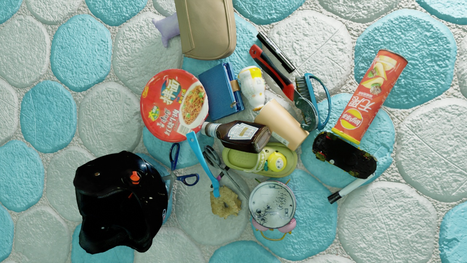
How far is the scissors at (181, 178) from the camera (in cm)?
90.6
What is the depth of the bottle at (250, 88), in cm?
84.3
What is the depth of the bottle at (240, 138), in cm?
83.4
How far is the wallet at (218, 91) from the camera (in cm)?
87.2
